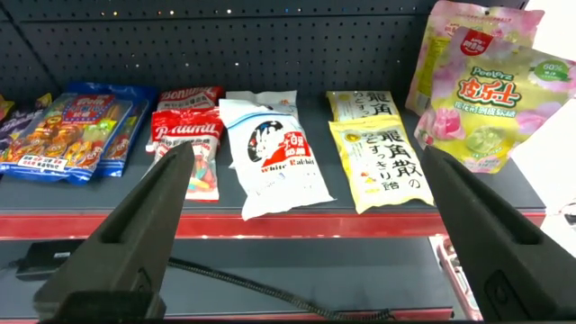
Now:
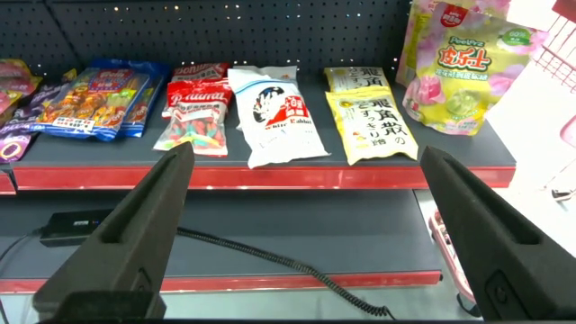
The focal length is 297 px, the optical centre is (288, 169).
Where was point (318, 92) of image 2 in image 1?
[320, 120]
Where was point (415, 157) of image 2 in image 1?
[431, 202]
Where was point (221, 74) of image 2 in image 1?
[213, 100]
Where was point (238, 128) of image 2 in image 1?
[231, 167]
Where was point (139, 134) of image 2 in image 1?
[119, 173]
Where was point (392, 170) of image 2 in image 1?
[406, 217]
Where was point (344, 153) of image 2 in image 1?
[351, 198]
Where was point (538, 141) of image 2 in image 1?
[556, 166]
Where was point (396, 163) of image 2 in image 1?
[410, 209]
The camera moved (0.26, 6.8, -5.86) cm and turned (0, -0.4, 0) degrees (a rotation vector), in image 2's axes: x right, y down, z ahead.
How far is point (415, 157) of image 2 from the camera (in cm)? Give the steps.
In image 1: (431, 202)
Lens distortion: small
Without the rotation = (431, 202) rotated by (0, 0.4, 0) degrees = (434, 202)
Shift in y = 202 - 157 = 45 px
Pixels from centre = 202 - 169 = 33 px
Depth = (focal length · move down - pixels from centre · move ahead) / shift = (297 · 6.8 - 33 · (-5.86)) / 45 = (2019.6 - (-193.38)) / 45 = 2212.98 / 45 = 49.2 cm
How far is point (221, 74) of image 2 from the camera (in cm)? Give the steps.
In image 1: (213, 100)
Lens distortion: small
Without the rotation = (213, 100) rotated by (0, 0.4, 0) degrees = (215, 100)
Shift in y = 100 - 74 = 26 px
Pixels from centre = 100 - 169 = -69 px
Depth = (focal length · move down - pixels from centre · move ahead) / shift = (297 · 6.8 - (-69) · (-5.86)) / 26 = (2019.6 - 404.34) / 26 = 1615.26 / 26 = 62.1 cm
